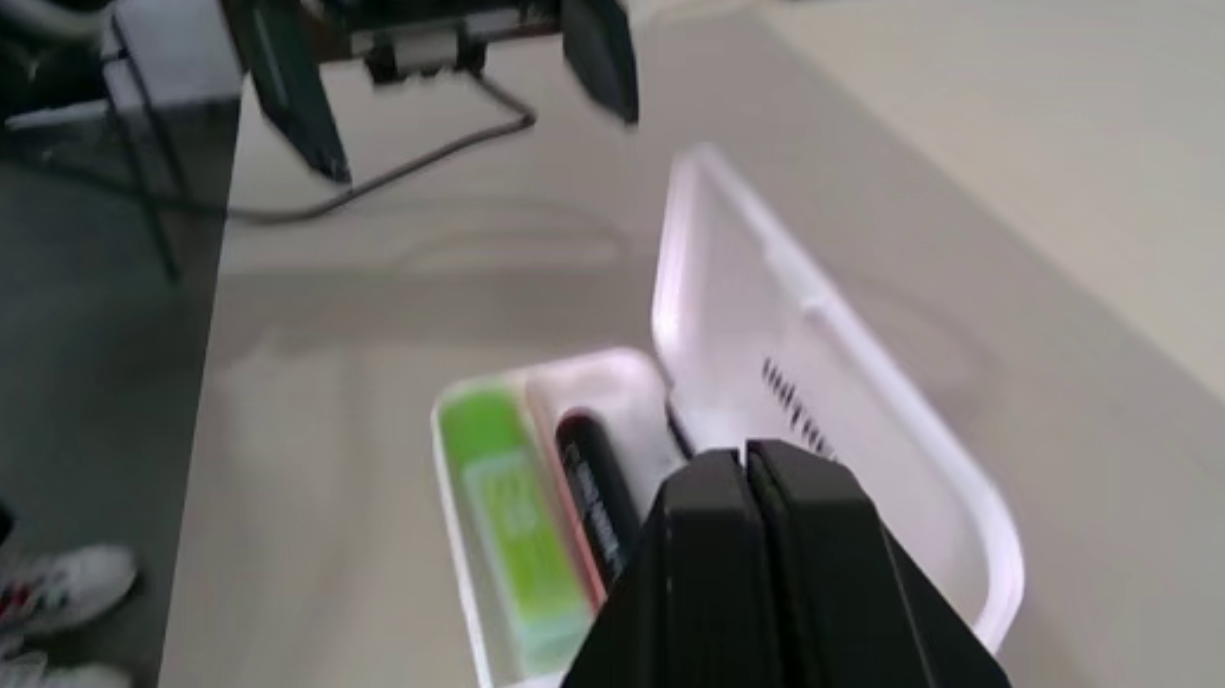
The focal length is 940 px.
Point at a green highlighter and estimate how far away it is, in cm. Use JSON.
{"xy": [547, 606], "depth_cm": 27.2}
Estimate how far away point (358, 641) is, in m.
0.28
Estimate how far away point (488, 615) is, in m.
0.27
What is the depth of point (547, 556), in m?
0.29
